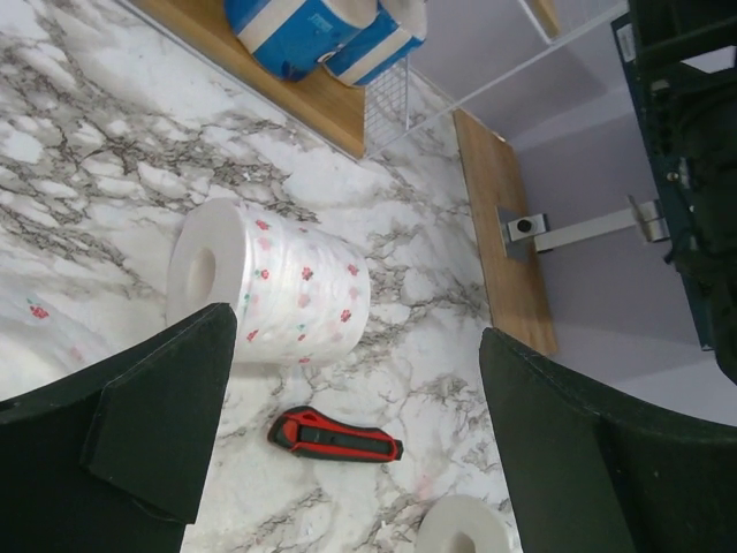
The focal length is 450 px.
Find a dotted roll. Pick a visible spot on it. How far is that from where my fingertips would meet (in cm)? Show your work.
Where the fingertips would meet: at (352, 339), depth ≈ 14.9 cm
Dotted roll: at (294, 288), depth ≈ 29.6 cm
Forward = object depth - fingertip depth = 29.6 - 14.9 = 14.7 cm
Right of the fingertips ≈ -4.4 cm
Down from the fingertips ≈ -1.4 cm
Distance = √(forward² + right² + down²) = √(14.7² + (-4.4)² + (-1.4)²) = 15.4 cm
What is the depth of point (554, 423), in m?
0.089
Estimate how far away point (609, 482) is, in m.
0.069
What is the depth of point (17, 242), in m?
0.274
